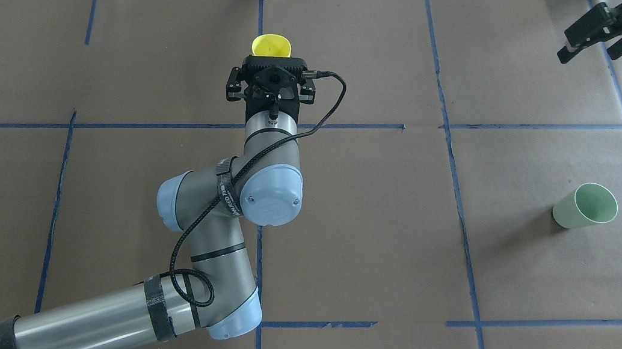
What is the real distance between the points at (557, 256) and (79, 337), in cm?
83.2
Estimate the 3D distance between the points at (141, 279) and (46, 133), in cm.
38.2
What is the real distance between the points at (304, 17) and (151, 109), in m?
0.42
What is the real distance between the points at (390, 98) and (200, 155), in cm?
43.3
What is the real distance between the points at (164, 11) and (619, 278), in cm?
110.3
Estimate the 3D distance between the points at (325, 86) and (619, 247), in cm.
66.1
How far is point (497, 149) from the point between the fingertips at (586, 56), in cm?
26.5
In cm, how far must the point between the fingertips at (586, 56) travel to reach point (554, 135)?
28.7
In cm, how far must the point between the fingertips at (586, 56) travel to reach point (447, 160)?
29.3
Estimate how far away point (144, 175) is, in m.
0.86
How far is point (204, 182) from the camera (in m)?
0.54
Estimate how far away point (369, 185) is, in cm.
85.3
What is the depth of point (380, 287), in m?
0.78
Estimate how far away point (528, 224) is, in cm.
82.6
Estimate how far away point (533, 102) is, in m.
0.93
